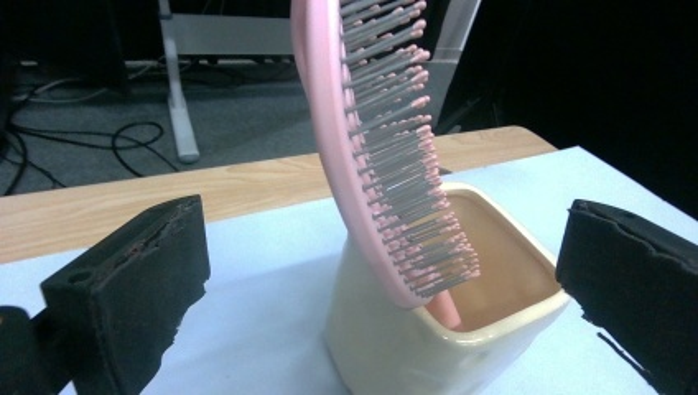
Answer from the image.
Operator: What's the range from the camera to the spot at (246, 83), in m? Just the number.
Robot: 1.825
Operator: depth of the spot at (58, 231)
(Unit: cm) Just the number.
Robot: 28.0
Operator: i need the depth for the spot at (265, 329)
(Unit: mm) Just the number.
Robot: 230
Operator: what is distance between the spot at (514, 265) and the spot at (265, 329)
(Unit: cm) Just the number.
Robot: 15.5
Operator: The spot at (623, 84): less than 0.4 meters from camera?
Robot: No
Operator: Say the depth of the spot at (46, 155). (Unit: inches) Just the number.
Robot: 47.7
